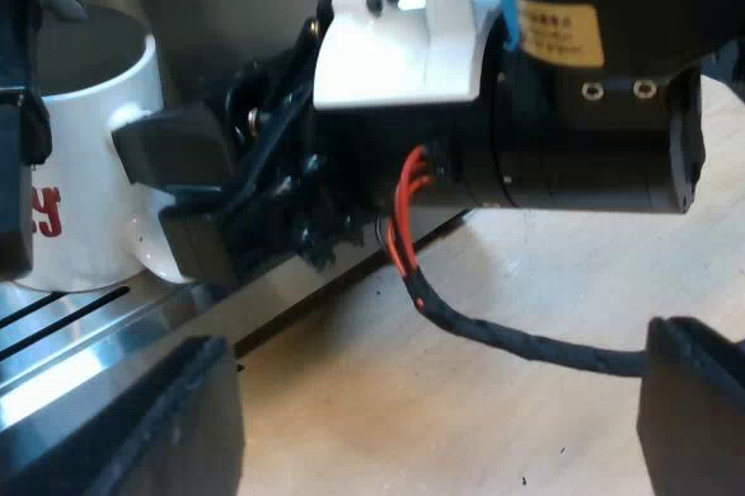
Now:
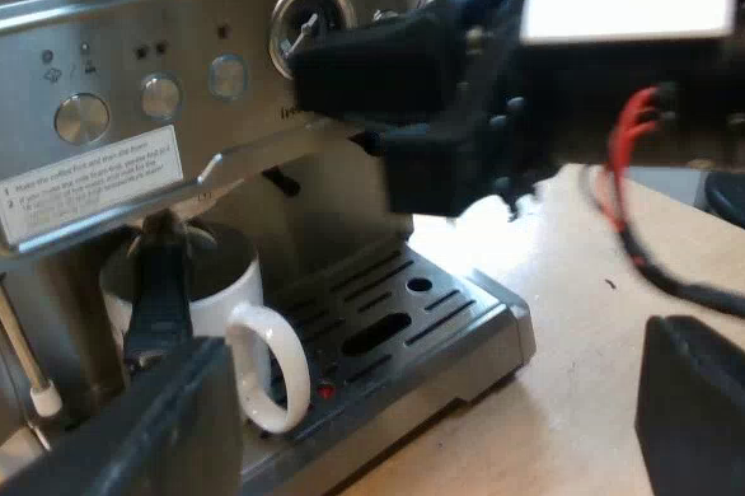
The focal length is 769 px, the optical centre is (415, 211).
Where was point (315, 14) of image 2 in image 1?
out of view
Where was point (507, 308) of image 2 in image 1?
hidden
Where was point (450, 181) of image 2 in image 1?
moved
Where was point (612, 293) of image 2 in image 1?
hidden
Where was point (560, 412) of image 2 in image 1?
[515, 258]
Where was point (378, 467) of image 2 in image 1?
[305, 320]
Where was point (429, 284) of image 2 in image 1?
hidden
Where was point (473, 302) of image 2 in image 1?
hidden
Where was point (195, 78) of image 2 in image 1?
out of view
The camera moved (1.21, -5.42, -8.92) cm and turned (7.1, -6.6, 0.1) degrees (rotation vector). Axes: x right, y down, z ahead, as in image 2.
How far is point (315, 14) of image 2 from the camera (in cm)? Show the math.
Match in image 1: out of view, so can't triangulate
Depth by eye ≈ 33.3 cm
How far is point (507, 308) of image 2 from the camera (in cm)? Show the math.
Match in image 1: hidden, so can't triangulate
Depth by eye ≈ 52.9 cm
